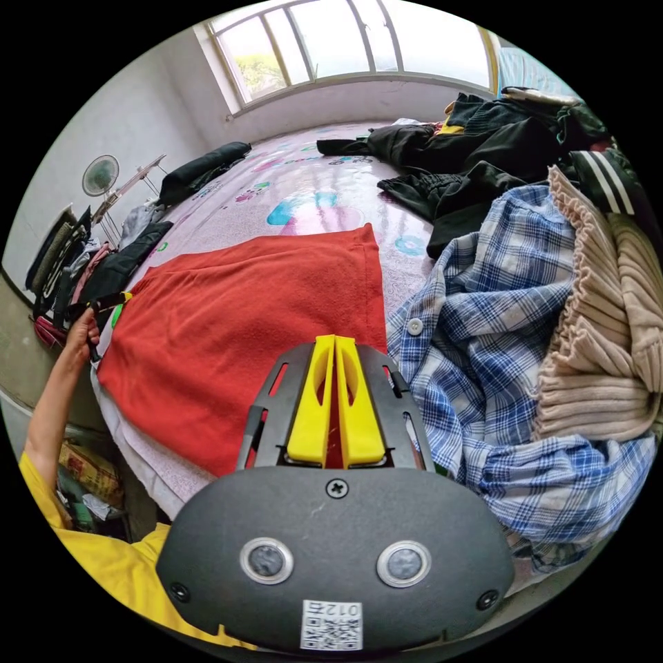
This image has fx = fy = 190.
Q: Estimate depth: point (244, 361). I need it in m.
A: From the viewpoint of this photo, point (244, 361) is 0.181m away.
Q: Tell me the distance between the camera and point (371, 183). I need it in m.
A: The picture puts point (371, 183) at a depth of 0.345m.
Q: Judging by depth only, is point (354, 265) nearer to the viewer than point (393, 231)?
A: yes
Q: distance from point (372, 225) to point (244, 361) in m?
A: The real-world distance between point (372, 225) and point (244, 361) is approximately 0.263m.
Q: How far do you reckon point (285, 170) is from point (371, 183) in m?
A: A string stretched from point (285, 170) to point (371, 183) would measure 0.350m.
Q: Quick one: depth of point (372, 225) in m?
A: Along the camera's viewing axis, point (372, 225) is 0.270m out.
